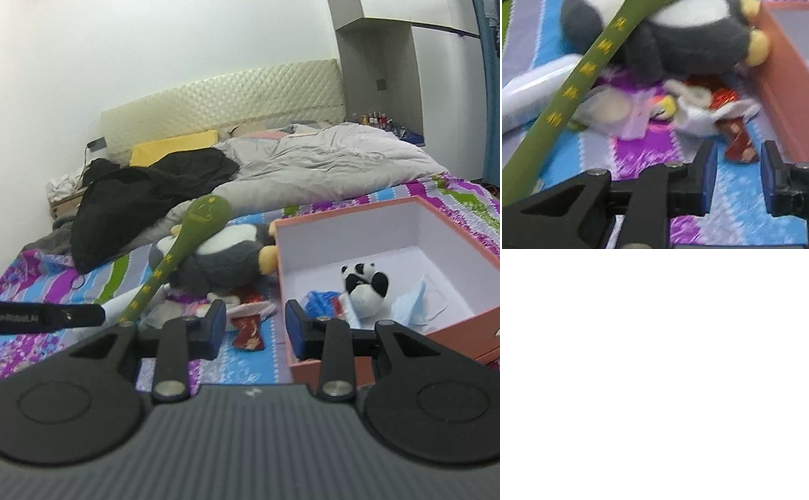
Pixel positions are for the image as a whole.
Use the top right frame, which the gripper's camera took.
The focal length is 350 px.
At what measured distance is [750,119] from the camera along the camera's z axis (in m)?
0.485

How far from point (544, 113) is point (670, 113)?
0.167m

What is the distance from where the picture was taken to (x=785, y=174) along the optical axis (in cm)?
10.6

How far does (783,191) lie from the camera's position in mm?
98

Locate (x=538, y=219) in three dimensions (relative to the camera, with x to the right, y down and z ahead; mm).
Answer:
(-28, 23, 78)

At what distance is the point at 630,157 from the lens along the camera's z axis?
1.412ft

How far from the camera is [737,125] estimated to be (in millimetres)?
440

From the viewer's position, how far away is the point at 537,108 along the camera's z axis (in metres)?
0.440

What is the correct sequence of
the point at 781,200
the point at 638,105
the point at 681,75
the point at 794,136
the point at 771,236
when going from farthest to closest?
the point at 681,75
the point at 638,105
the point at 794,136
the point at 771,236
the point at 781,200

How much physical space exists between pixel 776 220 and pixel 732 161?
9.6 centimetres

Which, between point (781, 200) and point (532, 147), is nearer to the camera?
point (781, 200)

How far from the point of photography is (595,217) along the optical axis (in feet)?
0.290

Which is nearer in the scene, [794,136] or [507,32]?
[794,136]

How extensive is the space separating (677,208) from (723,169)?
1.091 feet

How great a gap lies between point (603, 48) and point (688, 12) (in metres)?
0.136

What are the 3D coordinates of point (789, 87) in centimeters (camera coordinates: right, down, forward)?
(17.1, -4.6, 42.6)

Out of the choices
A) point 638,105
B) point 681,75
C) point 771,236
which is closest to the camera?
point 771,236

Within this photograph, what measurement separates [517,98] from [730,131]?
274 millimetres

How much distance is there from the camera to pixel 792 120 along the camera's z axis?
422 mm

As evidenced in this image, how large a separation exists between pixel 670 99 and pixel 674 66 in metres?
0.051

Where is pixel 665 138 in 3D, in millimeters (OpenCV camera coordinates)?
(13, 18, 454)

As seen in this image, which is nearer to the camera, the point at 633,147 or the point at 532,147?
the point at 532,147

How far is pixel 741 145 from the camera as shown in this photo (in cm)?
42.8
